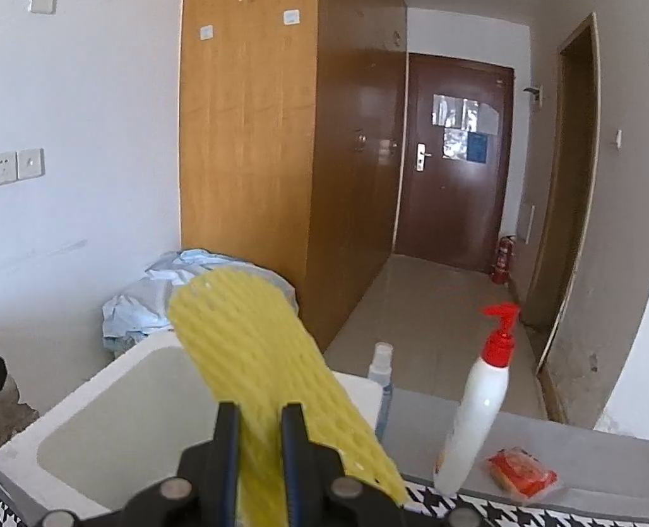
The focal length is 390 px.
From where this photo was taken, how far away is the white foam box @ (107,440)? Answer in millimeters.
202
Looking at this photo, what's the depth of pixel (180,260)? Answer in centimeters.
151.5
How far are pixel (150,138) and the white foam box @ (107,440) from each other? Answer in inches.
53.9
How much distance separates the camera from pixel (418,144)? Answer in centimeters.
354.6
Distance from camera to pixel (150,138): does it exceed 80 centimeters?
Yes
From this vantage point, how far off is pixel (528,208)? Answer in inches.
117.2
